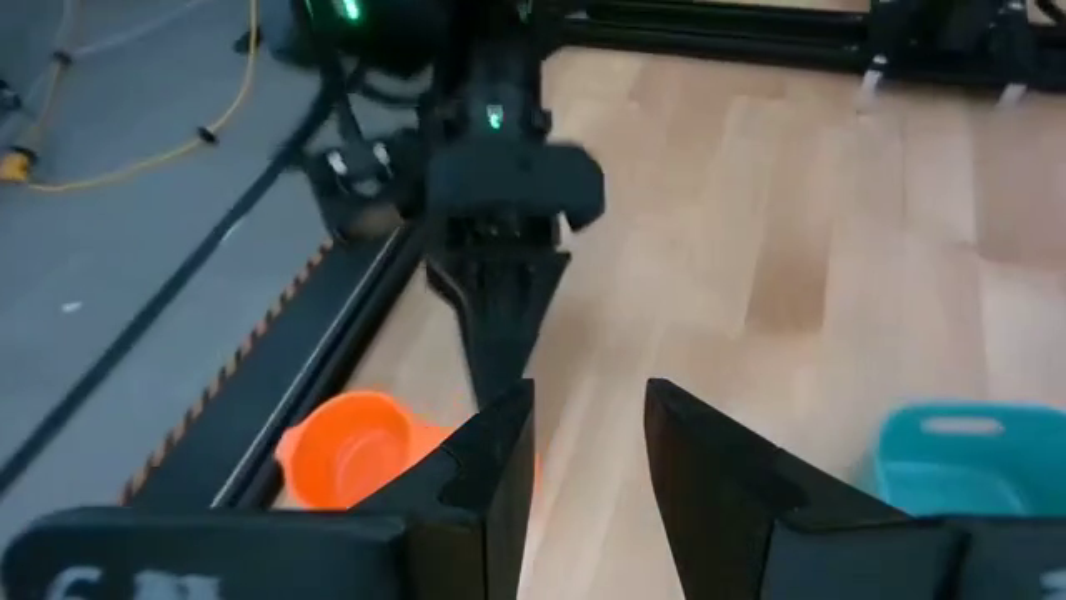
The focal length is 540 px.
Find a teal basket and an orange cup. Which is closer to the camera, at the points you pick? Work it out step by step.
Teal basket: pixel (968, 459), depth ~ 28.2 cm
Orange cup: pixel (360, 440), depth ~ 33.0 cm
Depths: 28.2 < 33.0
Closer: teal basket
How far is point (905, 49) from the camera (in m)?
0.46
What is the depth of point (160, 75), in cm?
242.8
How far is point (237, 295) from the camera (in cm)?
160.0
